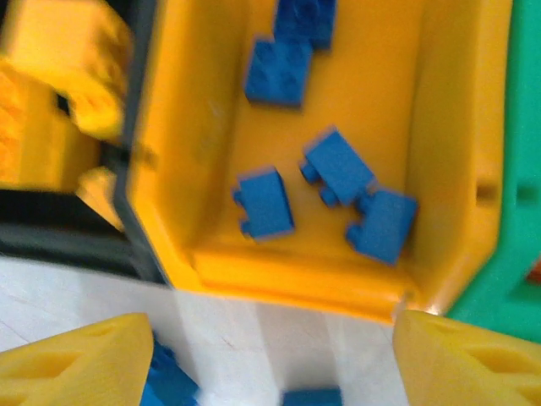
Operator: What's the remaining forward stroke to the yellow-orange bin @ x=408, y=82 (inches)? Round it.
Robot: approximately 5 in
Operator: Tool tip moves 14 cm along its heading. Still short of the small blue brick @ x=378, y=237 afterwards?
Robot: no
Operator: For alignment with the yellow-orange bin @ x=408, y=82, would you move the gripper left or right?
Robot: right
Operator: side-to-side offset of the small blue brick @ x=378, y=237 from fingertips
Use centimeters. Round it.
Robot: right by 5 cm
